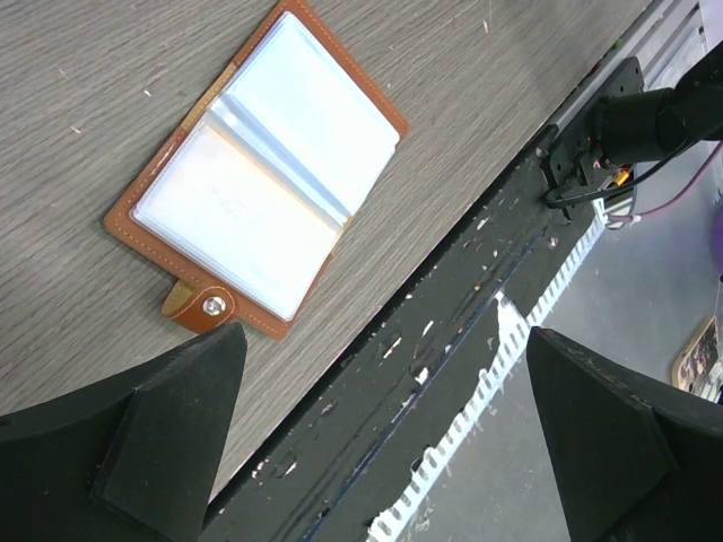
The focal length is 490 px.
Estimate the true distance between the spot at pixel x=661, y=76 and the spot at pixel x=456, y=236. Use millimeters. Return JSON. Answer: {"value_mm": 383}
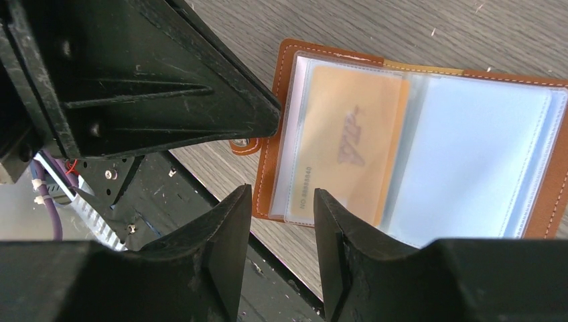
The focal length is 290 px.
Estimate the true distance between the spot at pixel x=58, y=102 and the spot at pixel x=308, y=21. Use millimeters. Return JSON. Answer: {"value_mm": 146}
